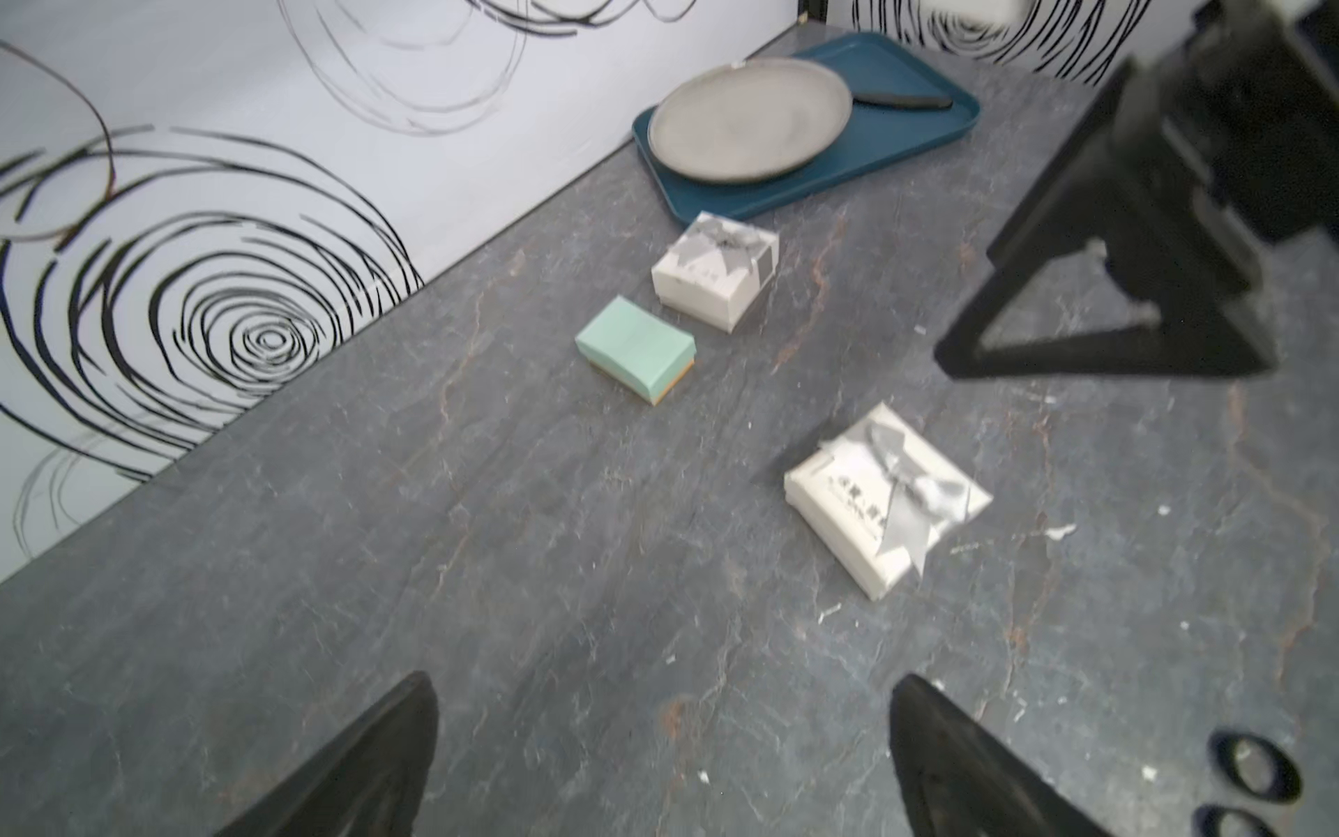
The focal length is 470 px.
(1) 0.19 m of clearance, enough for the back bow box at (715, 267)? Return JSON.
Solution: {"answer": true}
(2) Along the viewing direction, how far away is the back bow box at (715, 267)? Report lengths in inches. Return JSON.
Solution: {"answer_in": 14.2}
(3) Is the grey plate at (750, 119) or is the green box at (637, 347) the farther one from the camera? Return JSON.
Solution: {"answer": "grey plate"}
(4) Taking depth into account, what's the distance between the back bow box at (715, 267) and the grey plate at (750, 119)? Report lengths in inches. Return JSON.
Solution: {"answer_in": 9.4}
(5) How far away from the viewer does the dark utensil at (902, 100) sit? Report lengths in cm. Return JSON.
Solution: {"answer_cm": 47.6}
